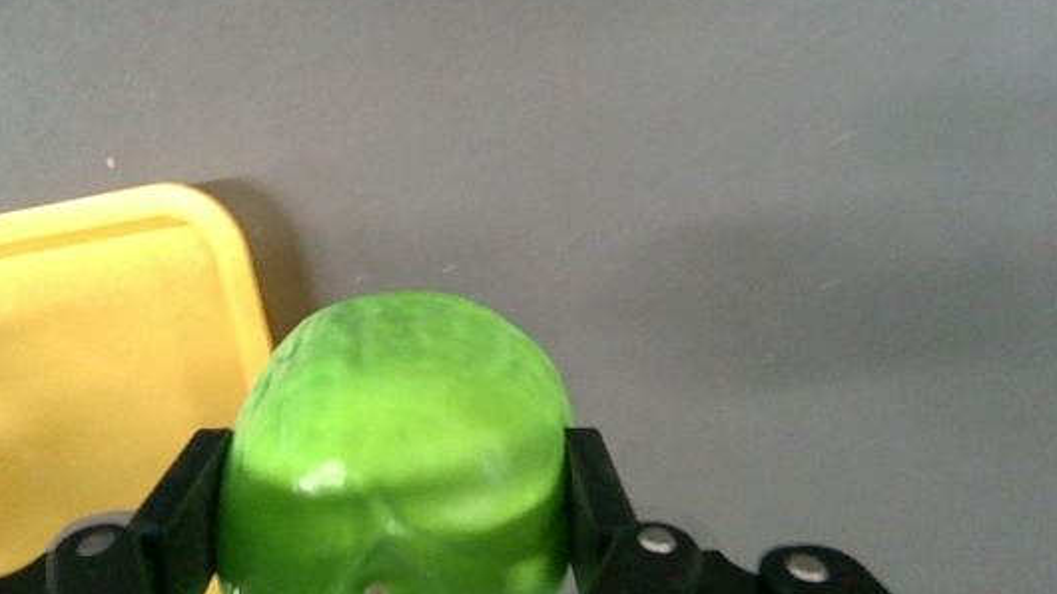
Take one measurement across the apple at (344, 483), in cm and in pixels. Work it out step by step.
True size ~ 6.1 cm
Edge pixels: (222, 483), (565, 483)
Apparent size = 565 - 222 = 343 px
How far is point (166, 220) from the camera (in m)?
0.349
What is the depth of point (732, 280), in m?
0.334
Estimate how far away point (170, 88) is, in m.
0.356
